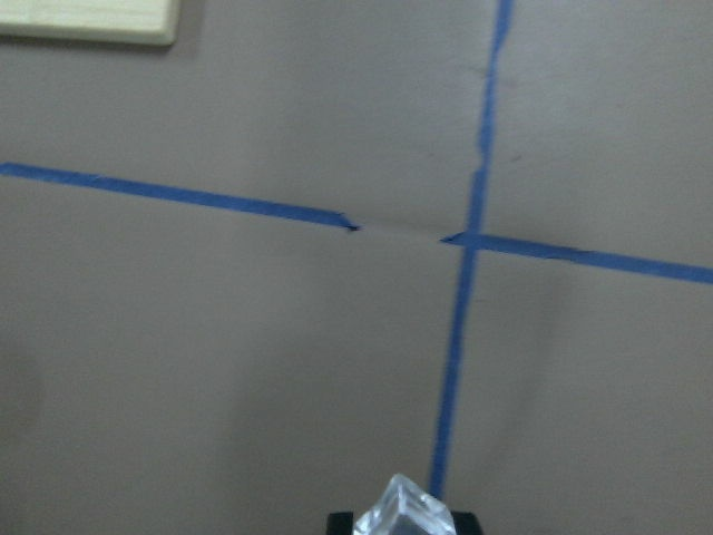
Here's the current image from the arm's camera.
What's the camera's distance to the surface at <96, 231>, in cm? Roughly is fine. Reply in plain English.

Close to 36 cm.

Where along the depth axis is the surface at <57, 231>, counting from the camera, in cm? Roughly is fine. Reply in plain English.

I'd say 36 cm.

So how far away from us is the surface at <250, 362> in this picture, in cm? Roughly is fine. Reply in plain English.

It's 34 cm away.

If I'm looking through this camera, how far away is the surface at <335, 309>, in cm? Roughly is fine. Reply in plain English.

It's 34 cm away.

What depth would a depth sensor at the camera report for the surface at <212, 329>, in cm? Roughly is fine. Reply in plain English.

It's about 35 cm away.

